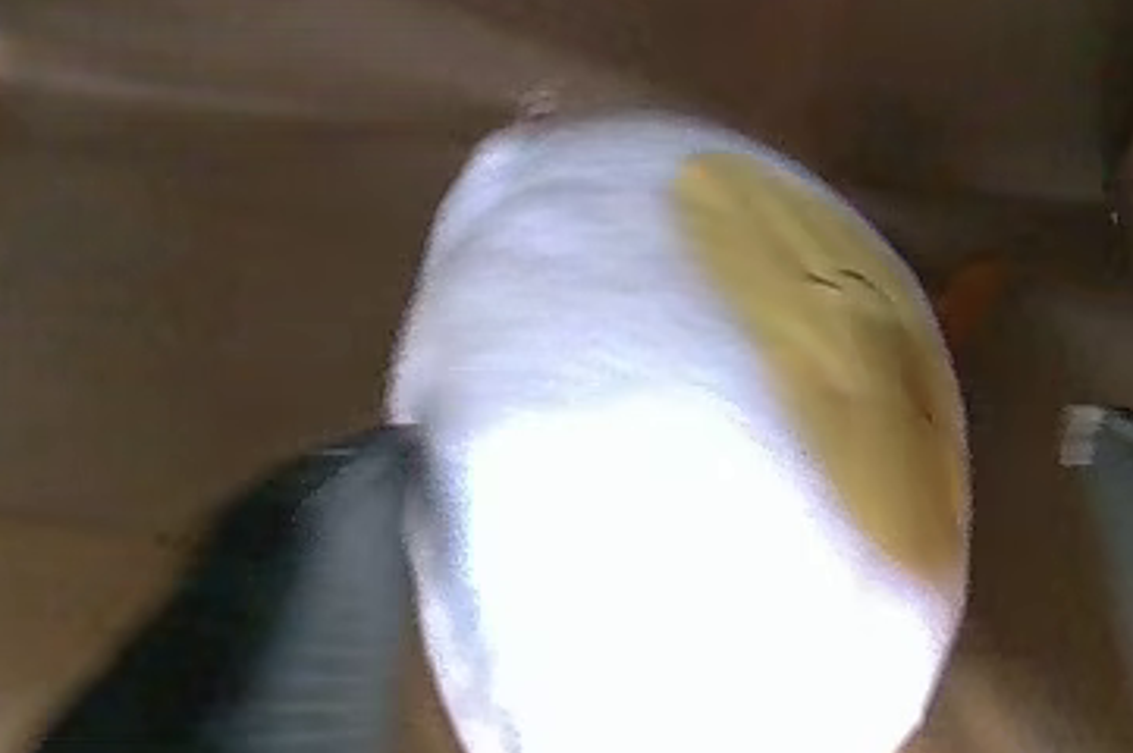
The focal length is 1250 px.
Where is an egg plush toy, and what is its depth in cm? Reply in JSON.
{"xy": [673, 378], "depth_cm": 9.8}
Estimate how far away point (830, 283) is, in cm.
11.4
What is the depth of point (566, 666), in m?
0.096
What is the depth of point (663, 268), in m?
0.107
